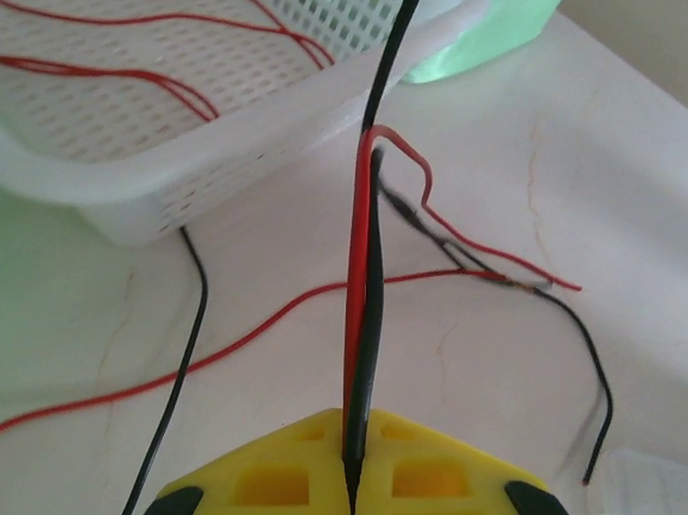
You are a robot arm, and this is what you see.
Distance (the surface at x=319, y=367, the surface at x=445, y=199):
14.6 cm
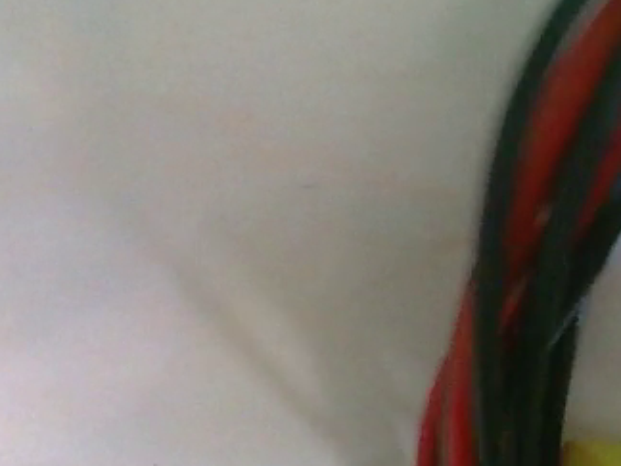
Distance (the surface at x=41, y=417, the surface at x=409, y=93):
8.0 cm
